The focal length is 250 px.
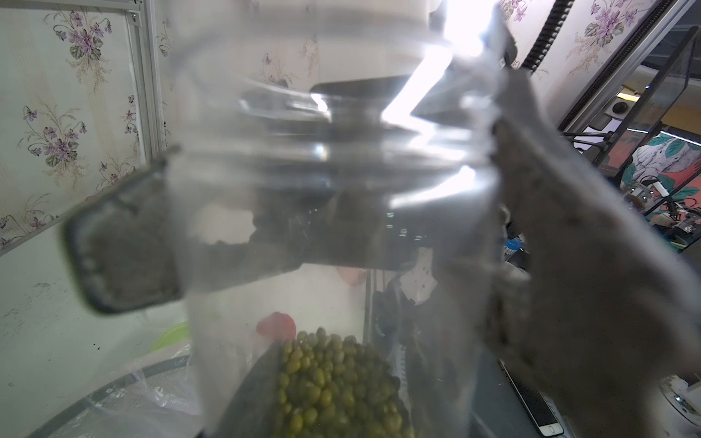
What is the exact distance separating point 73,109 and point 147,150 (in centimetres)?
22.0

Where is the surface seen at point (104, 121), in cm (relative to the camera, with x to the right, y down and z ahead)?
(-57.5, -21.1, 58.4)

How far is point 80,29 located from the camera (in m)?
0.48

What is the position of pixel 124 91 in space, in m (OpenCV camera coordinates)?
(-0.549, -0.288, 0.608)

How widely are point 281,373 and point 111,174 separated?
848 millimetres

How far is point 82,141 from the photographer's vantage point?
1.808 feet

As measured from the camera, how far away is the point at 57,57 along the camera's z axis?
1.525 feet

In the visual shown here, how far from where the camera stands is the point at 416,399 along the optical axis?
0.216 ft

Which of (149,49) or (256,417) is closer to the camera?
(256,417)

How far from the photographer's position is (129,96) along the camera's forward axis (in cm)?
62.5

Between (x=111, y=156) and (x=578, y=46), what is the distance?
3.862ft

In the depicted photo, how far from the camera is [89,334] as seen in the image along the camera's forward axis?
0.40 m

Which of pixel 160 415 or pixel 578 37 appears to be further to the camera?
pixel 578 37

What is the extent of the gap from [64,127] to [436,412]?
785 mm

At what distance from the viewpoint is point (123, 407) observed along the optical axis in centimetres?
16.5

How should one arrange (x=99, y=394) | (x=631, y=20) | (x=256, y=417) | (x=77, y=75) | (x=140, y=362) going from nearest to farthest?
(x=256, y=417)
(x=99, y=394)
(x=140, y=362)
(x=77, y=75)
(x=631, y=20)

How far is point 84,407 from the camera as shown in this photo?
0.518 ft
